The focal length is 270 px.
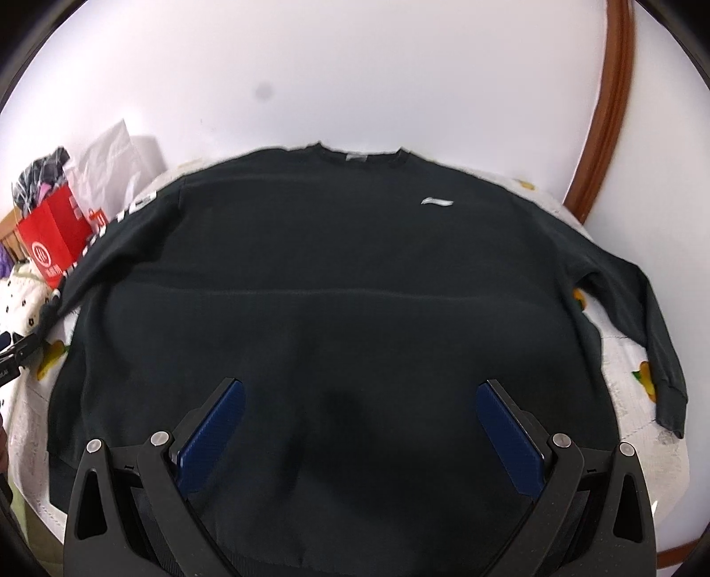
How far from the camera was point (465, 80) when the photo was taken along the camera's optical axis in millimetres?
364

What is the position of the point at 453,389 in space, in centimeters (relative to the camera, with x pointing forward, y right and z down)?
(18.4, 6.8, 6.1)

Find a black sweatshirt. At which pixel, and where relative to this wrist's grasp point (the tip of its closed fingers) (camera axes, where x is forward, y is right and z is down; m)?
(345, 249), offset (0.152, -0.016, -0.094)

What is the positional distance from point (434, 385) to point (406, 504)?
0.087 meters

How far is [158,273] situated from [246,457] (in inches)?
8.91

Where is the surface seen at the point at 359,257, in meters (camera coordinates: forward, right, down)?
(0.274, -0.001, -0.048)

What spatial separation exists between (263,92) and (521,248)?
0.528m

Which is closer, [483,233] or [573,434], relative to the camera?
[573,434]

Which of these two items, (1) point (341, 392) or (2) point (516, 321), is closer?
(1) point (341, 392)

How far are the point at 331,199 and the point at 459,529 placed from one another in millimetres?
371

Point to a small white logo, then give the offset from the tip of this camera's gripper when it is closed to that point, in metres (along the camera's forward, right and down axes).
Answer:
(437,202), offset (0.232, 0.109, -0.182)

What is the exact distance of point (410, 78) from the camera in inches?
14.80

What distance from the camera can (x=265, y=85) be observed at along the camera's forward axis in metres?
0.381

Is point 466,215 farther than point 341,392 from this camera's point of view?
Yes

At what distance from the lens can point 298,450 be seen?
0.153 m

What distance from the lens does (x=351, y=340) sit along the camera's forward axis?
0.203 metres

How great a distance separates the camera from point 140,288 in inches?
9.05

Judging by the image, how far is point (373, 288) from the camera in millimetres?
246

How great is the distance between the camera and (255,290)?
236 millimetres
